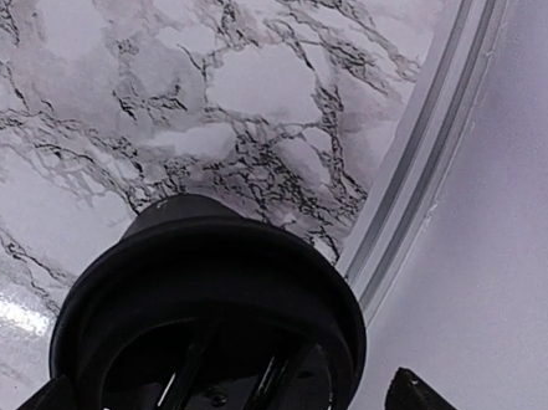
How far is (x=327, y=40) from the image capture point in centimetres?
20.7

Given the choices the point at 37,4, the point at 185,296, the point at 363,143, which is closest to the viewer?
the point at 185,296

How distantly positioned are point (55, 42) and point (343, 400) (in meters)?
0.190

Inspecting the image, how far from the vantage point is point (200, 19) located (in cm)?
18.9

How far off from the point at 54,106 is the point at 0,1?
0.062 m

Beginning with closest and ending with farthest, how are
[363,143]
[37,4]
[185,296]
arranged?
[185,296] < [37,4] < [363,143]

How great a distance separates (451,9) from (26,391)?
0.341 m

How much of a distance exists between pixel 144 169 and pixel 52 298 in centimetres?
8.6

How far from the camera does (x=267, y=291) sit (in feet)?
0.316

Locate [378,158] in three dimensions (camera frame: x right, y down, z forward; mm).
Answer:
(57, -25, 228)

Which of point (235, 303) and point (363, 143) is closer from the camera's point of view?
point (235, 303)

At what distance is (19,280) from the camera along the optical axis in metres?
0.194

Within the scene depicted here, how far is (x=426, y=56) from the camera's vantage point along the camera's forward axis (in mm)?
223

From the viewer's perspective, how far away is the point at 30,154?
0.601 ft

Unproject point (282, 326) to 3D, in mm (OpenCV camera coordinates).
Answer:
(2, 27, 94)

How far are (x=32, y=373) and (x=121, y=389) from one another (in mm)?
163

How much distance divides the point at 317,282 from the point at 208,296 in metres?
0.030

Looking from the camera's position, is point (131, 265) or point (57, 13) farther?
point (57, 13)

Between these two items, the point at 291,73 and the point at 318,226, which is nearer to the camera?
the point at 291,73

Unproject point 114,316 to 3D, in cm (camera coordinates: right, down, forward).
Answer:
(-3.4, 2.5, 8.7)

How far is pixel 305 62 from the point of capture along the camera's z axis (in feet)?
0.677

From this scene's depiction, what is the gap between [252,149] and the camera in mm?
210

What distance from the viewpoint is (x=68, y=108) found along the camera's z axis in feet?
0.601
